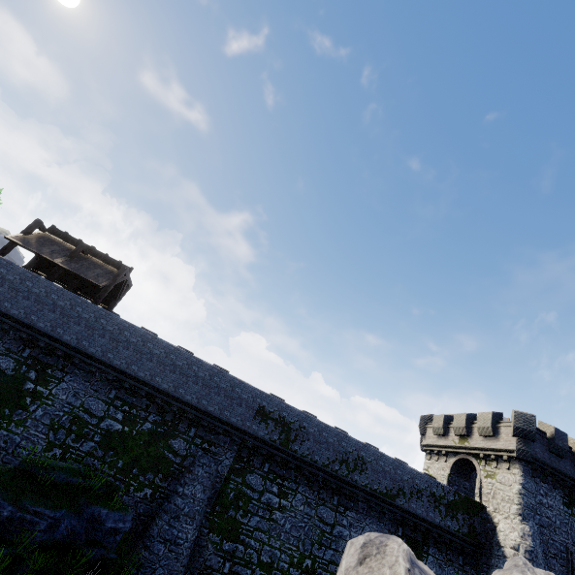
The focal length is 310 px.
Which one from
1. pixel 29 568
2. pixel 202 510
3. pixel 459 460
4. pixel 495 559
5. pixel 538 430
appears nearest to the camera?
pixel 29 568

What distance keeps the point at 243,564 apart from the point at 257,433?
6.46 meters

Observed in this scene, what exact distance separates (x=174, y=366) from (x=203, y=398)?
8.59 feet

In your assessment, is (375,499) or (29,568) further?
(375,499)

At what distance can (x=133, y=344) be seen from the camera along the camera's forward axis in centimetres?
1871

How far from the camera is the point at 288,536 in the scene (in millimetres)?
17662

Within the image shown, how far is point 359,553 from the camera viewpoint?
2.21m

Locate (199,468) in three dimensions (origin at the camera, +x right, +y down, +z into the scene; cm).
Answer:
(-488, 1014, 1716)

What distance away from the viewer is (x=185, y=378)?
18863 mm

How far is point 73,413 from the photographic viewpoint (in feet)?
55.4

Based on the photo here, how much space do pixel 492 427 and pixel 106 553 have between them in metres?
25.9

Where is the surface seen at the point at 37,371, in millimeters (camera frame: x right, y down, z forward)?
(-13516, 4648, 17126)

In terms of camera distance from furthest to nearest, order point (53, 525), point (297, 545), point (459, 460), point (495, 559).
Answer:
point (459, 460) > point (495, 559) > point (297, 545) > point (53, 525)

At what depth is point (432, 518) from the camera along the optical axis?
20200 millimetres

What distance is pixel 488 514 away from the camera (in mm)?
21417

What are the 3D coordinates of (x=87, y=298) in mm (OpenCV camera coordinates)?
(-14418, 881, 22897)

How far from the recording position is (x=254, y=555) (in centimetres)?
1682

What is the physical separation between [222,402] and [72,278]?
559 inches

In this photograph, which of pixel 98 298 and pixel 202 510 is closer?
pixel 202 510

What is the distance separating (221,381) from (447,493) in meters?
17.7

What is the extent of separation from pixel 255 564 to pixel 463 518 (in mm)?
14674

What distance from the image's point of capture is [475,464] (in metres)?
24.2

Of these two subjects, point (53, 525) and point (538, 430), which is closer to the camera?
point (53, 525)
